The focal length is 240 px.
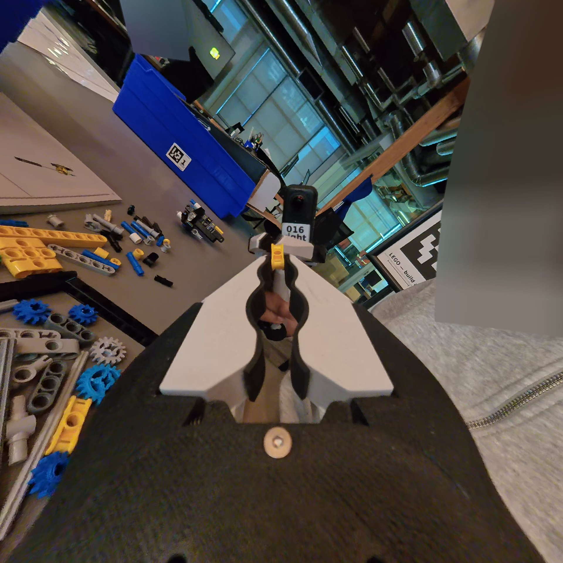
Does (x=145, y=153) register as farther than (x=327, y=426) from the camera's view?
Yes

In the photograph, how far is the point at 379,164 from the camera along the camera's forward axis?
2648 mm

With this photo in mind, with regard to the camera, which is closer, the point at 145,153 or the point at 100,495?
the point at 100,495

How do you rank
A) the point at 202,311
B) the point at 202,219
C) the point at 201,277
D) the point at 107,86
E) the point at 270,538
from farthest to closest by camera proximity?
the point at 107,86
the point at 202,219
the point at 201,277
the point at 202,311
the point at 270,538

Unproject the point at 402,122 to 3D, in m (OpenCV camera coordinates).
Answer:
(1.798, -2.360, 3.510)

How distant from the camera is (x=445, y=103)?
7.931ft

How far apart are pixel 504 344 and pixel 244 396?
0.796 ft

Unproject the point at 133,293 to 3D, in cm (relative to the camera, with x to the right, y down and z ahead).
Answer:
(-11.6, 0.9, 18.6)

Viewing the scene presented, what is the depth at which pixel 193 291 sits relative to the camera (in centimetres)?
24.8

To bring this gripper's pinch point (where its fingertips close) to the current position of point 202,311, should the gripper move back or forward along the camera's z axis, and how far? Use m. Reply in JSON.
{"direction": "back", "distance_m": 0.061}

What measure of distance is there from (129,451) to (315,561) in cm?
4.2

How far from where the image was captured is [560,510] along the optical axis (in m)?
0.125

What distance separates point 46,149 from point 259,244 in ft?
0.703

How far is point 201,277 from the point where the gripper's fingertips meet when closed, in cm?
16.0

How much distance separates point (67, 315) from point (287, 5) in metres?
5.935

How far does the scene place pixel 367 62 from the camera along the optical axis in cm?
365.5

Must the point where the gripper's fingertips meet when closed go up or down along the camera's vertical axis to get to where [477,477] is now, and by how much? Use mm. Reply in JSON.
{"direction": "down", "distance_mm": 55}

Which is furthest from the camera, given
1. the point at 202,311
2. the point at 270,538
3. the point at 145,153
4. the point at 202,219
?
the point at 145,153

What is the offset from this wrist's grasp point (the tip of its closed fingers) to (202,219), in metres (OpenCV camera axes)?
(-0.117, -0.078, 0.196)

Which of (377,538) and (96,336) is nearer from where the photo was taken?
(377,538)

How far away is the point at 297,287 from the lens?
0.344 ft

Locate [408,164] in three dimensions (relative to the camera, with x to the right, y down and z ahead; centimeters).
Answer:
(192.4, -177.7, 358.4)

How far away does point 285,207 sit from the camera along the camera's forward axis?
1.047 ft

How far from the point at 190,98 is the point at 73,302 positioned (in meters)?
2.744

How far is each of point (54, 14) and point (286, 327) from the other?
561.8cm

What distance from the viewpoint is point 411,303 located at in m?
0.329

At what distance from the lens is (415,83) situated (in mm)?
3177
